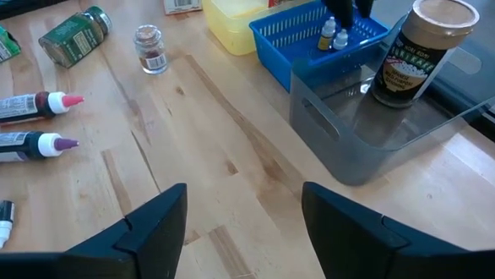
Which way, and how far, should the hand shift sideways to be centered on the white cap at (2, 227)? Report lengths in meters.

Left 0.233 meters

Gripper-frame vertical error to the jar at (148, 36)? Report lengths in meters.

Up 0.070 meters

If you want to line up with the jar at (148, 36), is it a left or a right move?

Left

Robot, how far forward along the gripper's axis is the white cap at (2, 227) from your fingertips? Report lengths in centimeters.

13.1 centimeters

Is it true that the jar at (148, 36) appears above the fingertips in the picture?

Yes

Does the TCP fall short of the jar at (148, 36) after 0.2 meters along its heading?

Yes

